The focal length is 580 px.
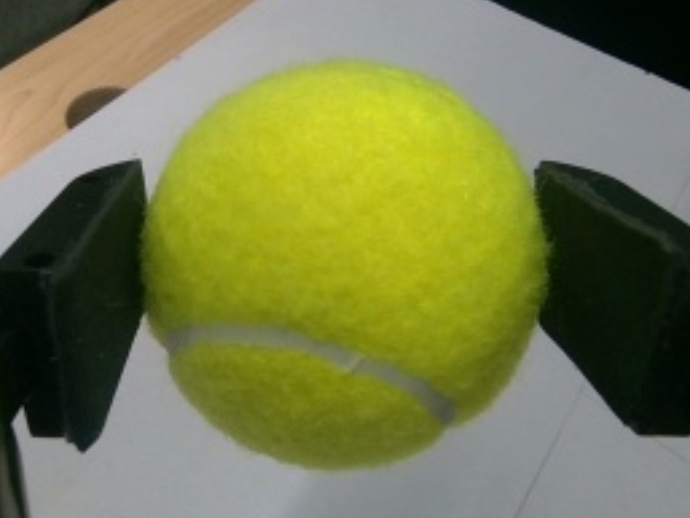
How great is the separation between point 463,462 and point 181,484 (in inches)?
4.58

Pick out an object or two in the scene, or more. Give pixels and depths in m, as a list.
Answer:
- yellow tennis ball (345, 259): 0.065 m

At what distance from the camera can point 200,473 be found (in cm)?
23.2

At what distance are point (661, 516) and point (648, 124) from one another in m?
0.243

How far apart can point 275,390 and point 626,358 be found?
0.163ft

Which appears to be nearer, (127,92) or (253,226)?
(253,226)

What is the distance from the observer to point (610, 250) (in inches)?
3.38

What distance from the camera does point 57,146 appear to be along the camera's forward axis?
1.040ft

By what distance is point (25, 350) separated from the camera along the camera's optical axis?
71 mm

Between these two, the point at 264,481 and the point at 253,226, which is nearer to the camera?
the point at 253,226

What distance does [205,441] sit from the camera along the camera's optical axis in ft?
0.784

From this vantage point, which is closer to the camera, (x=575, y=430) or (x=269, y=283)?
(x=269, y=283)

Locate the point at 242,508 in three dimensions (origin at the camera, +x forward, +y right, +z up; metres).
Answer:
(0.227, -0.040, -0.098)

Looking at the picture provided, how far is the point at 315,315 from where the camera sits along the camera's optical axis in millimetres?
65

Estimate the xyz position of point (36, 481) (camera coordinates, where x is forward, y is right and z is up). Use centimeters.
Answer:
(22.1, -12.2, -8.8)

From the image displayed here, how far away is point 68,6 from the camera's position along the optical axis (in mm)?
1465

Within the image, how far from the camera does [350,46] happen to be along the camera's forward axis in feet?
1.298

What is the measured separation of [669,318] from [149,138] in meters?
0.306
